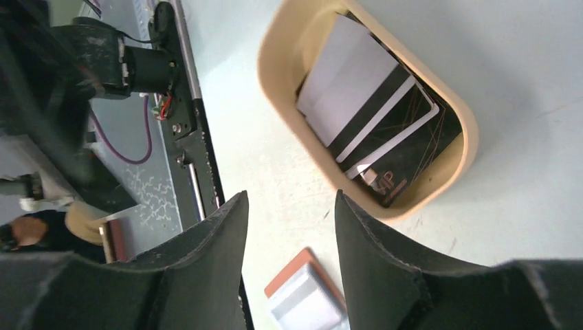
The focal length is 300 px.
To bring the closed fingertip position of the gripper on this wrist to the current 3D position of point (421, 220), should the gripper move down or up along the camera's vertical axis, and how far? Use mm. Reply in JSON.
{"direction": "down", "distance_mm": 26}

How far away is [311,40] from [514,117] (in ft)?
0.574

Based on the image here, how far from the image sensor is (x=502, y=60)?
183 millimetres

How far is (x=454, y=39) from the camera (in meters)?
0.200

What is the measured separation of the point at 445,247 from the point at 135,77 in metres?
0.410

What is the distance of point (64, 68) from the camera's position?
0.608ft

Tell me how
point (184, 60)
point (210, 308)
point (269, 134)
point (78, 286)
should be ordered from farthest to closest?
point (184, 60), point (269, 134), point (210, 308), point (78, 286)

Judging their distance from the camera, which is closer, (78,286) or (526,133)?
(78,286)

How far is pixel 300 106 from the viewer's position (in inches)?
10.79

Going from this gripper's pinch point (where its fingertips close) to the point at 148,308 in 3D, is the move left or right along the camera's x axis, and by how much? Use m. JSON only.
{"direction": "left", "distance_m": 0.023}

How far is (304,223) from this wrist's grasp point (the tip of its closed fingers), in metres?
0.171

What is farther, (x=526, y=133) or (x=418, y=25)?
(x=418, y=25)

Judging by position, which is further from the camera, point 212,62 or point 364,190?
point 212,62

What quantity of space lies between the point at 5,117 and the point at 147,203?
47.7 cm

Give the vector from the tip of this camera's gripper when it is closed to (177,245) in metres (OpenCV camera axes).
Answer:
(-0.031, 0.005, -0.068)

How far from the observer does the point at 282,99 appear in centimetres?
27.7

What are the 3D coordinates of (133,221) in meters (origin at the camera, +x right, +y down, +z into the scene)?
(-0.358, 0.126, 0.655)

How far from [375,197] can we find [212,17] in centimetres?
31.2

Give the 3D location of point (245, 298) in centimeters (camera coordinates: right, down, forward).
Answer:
(-6.7, 18.4, 40.6)

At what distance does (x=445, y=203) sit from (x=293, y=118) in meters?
0.140

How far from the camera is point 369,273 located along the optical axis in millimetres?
80

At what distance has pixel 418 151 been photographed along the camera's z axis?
0.205m

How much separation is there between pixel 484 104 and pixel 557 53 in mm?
43

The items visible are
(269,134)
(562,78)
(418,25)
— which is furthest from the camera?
(269,134)

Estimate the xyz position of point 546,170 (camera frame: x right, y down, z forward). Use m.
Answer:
(0.151, 0.003, 0.176)

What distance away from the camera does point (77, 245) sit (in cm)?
91.3

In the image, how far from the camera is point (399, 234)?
93 millimetres
